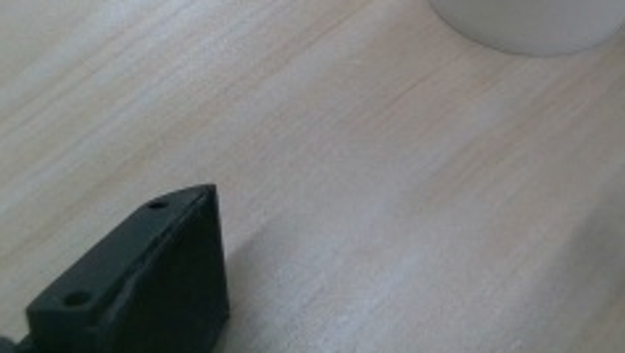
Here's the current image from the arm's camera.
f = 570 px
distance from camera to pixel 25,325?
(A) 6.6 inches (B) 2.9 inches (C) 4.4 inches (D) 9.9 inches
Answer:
C
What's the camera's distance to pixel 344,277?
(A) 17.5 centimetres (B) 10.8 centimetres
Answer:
B
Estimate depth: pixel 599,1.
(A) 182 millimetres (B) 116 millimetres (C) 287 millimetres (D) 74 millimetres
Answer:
B
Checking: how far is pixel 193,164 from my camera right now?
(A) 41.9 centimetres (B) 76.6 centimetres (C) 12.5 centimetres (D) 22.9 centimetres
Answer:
C
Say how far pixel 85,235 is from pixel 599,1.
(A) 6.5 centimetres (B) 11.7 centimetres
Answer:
B
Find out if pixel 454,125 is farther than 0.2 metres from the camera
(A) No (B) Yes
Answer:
A
